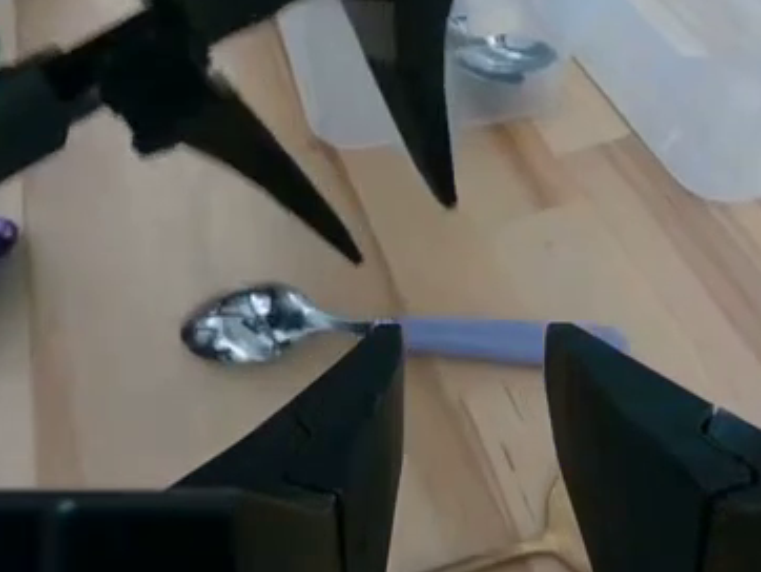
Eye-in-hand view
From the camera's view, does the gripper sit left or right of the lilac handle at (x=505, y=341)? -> left
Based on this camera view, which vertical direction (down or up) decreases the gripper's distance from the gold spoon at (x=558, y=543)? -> down
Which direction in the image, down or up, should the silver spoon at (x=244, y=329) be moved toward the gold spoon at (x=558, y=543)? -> down
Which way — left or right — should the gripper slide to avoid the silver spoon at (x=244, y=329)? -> right
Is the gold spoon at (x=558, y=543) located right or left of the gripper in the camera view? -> right
